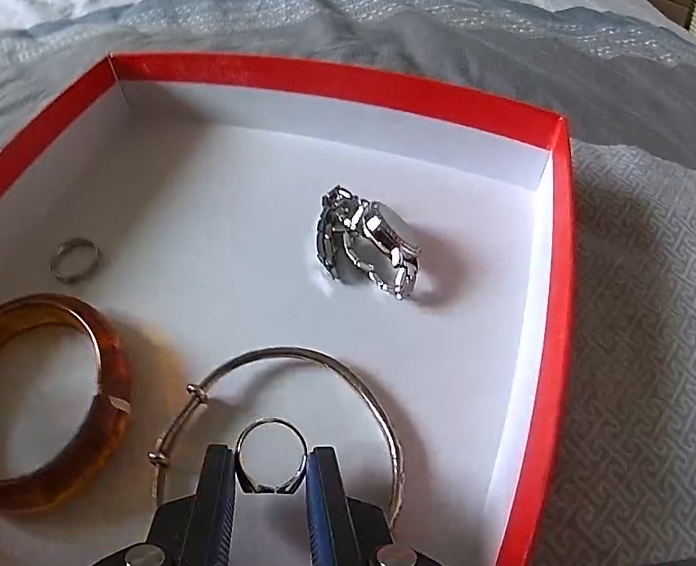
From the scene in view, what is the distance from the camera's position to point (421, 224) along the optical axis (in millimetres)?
181

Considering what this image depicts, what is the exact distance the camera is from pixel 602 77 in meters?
0.281

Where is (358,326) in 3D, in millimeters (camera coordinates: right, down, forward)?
(3, 13, 156)

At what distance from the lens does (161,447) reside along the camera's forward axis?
128 millimetres

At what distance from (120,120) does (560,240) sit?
20.2 centimetres

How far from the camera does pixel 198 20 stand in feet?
1.106

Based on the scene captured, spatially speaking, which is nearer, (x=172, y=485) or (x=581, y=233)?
(x=172, y=485)

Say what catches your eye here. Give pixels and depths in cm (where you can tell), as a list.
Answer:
- small plain ring (56,265)
- thin silver bangle (300,354)
- silver watch (365,254): 16.6 cm
- small silver ring (271,425)
- box (341,74): 18.4 cm

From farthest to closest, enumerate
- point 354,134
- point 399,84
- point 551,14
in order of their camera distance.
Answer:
point 551,14 > point 354,134 > point 399,84

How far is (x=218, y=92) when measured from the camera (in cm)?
20.3

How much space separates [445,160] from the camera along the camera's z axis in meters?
0.197

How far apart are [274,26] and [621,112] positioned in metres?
0.227

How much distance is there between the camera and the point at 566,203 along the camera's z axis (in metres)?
0.141

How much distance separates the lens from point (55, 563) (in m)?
0.106

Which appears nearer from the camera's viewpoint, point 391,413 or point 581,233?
point 391,413

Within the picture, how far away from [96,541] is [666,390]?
177 mm

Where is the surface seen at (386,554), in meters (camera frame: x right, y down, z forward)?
(0.008, 0.045, 0.076)

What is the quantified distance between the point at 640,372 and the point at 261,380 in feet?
0.395
